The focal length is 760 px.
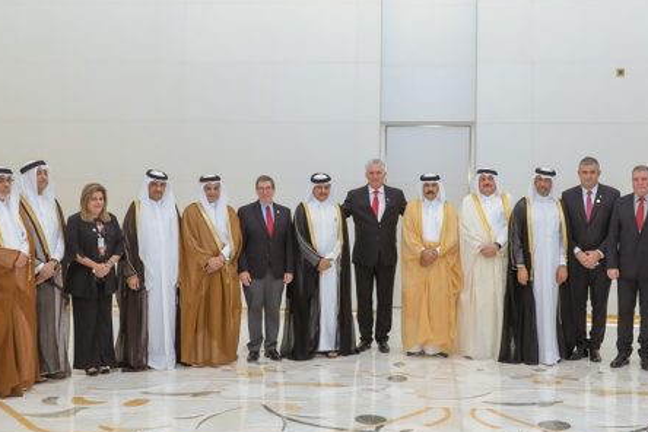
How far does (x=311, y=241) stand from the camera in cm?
612

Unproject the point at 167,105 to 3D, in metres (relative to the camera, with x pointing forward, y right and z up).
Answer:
(9.07, -1.77, 1.25)

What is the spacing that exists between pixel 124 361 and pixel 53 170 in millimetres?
4254

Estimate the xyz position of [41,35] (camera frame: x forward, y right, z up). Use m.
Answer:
(9.31, -3.21, 2.06)

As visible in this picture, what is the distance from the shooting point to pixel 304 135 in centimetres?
886

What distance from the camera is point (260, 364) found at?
5.80 metres

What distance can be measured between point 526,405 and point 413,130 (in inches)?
200

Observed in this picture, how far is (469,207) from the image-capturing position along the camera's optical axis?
6098mm

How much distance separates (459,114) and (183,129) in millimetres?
3173

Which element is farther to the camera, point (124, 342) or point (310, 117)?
point (310, 117)

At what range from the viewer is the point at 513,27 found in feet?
27.9

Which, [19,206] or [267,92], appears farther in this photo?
[267,92]

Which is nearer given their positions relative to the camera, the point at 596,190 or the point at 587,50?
the point at 596,190

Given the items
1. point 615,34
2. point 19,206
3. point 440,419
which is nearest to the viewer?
point 440,419

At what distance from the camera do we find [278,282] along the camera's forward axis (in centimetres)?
609

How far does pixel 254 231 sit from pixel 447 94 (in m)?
3.68

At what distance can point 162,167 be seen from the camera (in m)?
9.08

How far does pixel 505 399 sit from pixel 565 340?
1.59 m

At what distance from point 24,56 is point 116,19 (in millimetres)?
1157

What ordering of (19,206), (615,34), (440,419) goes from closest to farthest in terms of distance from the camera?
(440,419)
(19,206)
(615,34)

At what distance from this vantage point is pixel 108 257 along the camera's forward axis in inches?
219

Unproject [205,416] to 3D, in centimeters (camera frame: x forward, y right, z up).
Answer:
(410, -63, -107)

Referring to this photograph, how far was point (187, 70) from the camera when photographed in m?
9.04
